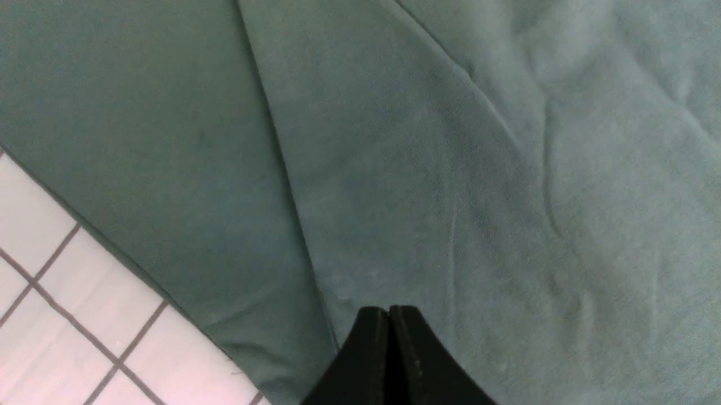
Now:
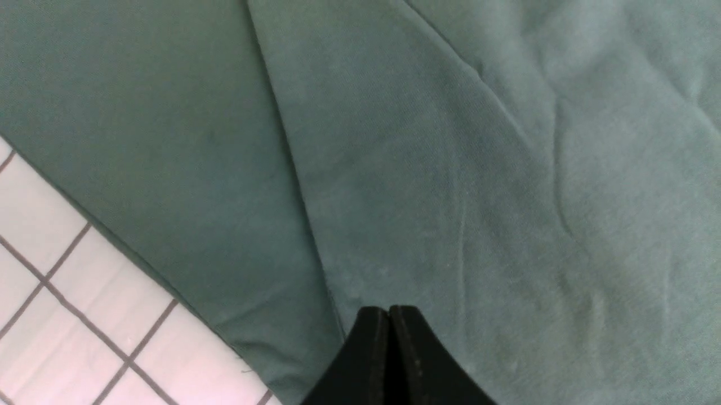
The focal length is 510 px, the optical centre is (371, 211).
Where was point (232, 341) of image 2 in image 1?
[222, 342]
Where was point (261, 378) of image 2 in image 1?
[251, 380]
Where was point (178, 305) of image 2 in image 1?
[168, 306]
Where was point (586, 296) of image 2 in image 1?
[575, 297]
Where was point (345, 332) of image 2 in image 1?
[337, 333]
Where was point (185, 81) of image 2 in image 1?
[174, 81]
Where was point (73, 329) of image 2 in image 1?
[62, 330]
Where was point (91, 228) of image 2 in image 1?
[80, 229]
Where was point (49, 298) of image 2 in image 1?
[38, 300]
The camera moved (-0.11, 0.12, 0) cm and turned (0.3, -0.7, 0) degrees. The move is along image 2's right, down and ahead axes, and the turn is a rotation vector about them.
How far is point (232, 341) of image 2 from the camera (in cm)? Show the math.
Same point in image 1: (222, 342)
Lens distortion: small
Corrected for the turn = (222, 342) rotated by (-0.3, 0.7, 0) degrees = (229, 344)
Shift in x = 229 − 232 = -3 px, too small to triangulate
Depth ≈ 18.0 cm
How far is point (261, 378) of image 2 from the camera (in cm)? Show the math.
Same point in image 1: (251, 380)
Lens distortion: small
Corrected for the turn = (251, 380) rotated by (-0.3, 0.7, 0) degrees = (257, 382)
Shift in x = 257 − 261 = -4 px, too small to triangulate
Depth ≈ 17.6 cm
